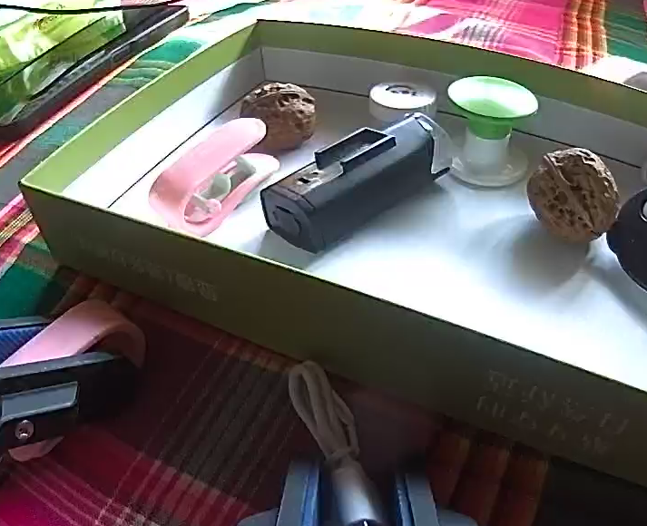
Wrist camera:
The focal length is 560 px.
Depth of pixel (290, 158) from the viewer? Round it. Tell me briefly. 22 centimeters from the camera.
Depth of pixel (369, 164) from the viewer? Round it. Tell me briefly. 18 centimeters from the camera.
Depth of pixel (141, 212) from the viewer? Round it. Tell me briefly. 20 centimeters from the camera.
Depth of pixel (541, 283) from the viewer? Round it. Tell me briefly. 16 centimeters from the camera.
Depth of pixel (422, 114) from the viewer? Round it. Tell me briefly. 20 centimeters from the camera.
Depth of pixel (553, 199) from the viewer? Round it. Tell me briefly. 17 centimeters from the camera.
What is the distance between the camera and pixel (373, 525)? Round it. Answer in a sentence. It's 10 centimeters away.
